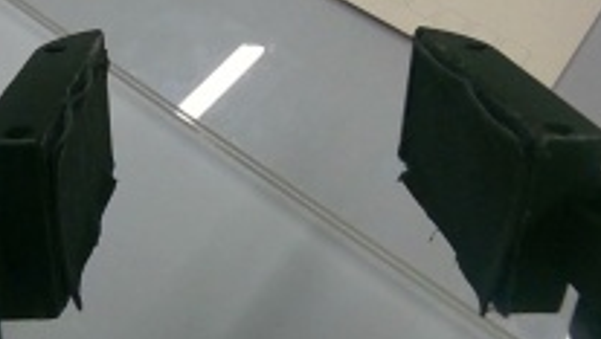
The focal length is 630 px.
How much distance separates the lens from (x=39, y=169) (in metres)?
0.07

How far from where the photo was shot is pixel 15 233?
74 mm

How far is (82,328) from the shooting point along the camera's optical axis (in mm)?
139

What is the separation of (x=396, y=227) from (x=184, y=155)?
57 millimetres

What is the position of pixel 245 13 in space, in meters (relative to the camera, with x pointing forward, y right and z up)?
(0.197, -0.018, 0.050)

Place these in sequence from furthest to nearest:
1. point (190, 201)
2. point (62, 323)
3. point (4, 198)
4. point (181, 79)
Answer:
1. point (181, 79)
2. point (190, 201)
3. point (62, 323)
4. point (4, 198)

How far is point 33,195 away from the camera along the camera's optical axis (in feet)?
0.24

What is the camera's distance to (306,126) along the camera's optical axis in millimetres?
177

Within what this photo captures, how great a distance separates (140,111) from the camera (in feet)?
0.56

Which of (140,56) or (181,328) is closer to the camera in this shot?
(181,328)

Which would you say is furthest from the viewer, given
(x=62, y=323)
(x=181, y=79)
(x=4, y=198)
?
(x=181, y=79)

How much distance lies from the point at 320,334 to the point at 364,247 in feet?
0.08

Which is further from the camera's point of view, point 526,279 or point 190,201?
point 190,201

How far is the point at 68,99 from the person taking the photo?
0.08m

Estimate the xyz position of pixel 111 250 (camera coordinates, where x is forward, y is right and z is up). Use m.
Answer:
(0.149, -0.046, -0.020)

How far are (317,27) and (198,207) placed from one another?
0.07 meters

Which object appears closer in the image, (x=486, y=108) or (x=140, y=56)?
(x=486, y=108)

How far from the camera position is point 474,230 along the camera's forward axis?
93 mm

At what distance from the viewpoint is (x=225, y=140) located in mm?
171

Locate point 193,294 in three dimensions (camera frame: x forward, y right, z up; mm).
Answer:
(147, -25, -29)

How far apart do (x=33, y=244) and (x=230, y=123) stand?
10.2cm

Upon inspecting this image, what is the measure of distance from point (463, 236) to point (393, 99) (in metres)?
0.10
